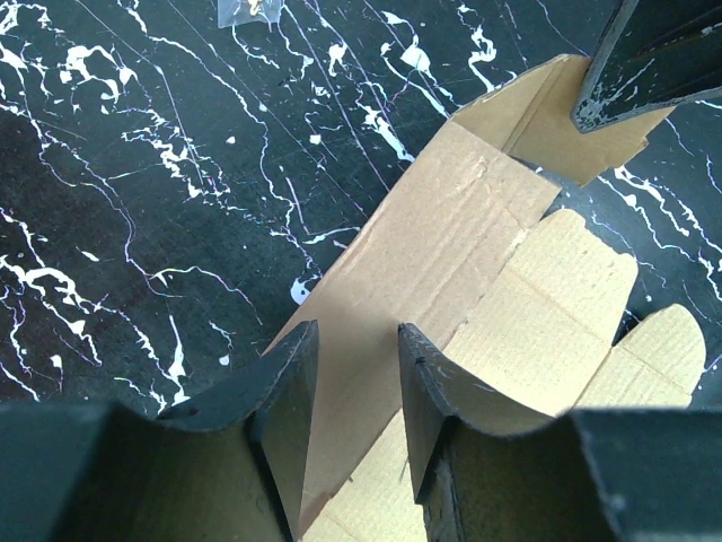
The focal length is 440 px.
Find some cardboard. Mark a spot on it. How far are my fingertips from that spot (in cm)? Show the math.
Where the fingertips would meet: at (357, 332), depth ≈ 14.9 cm
Cardboard: at (432, 251), depth ≈ 16.0 cm
Ahead = object depth − fingertip depth = 16.0 − 14.9 = 1.1 cm
Right of the fingertips ≈ 2.7 cm
Down from the fingertips ≈ -2.8 cm
Total distance = √(ahead² + right² + down²) = √(1.1² + 2.7² + (-2.8)²) = 4.0 cm
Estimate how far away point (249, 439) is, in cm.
6.7
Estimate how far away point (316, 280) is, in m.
0.249
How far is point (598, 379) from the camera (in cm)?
24.9
